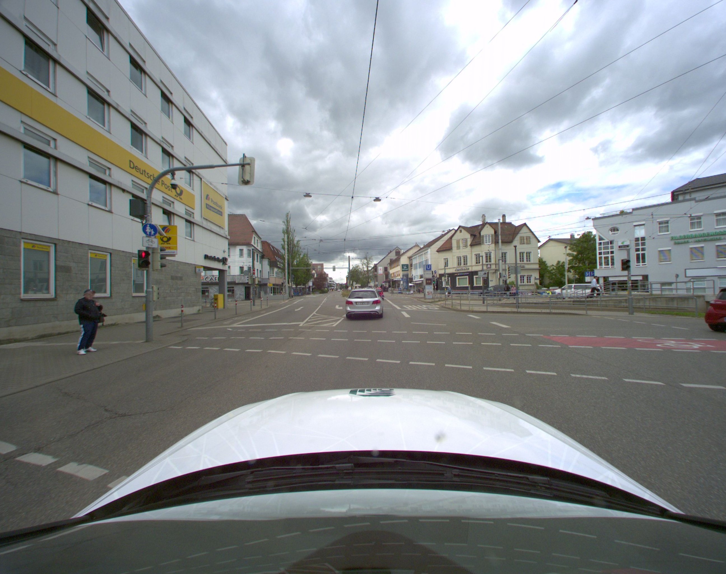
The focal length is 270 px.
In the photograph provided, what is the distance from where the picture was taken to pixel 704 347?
6405mm

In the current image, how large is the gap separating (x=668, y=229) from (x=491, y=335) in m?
38.1

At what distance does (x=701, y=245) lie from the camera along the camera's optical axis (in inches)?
1121

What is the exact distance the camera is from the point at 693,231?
2888cm

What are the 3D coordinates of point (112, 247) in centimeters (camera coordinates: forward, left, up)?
(1212, 1141, 169)

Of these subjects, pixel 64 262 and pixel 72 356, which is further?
pixel 64 262

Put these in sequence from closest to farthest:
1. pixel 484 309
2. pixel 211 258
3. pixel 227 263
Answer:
pixel 484 309 → pixel 211 258 → pixel 227 263

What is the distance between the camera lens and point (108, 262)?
474 inches

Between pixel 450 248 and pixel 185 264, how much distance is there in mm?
44617

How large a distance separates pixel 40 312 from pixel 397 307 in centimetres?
1730

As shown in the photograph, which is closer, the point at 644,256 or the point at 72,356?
the point at 72,356

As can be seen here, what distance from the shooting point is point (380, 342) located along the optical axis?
748cm

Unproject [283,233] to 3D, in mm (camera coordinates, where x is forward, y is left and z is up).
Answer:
(60005, 18706, 11381)

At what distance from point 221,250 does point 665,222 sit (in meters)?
46.9

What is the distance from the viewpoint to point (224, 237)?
2410 centimetres

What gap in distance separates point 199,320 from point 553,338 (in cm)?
1570

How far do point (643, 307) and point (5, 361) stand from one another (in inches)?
1123

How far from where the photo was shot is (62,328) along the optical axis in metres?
9.91

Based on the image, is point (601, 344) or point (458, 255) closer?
point (601, 344)

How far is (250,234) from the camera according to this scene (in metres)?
48.2

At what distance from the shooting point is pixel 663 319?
11299 mm

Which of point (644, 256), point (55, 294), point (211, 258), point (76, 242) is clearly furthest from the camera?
point (644, 256)

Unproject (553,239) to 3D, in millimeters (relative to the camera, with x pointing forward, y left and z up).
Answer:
(55001, -37501, 9236)
